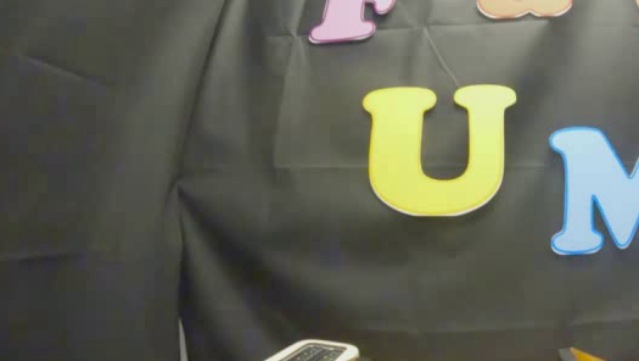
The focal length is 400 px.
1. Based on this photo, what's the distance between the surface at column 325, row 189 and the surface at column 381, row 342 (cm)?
42.0
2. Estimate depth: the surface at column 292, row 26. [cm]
108.2
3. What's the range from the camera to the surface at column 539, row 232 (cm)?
70.9
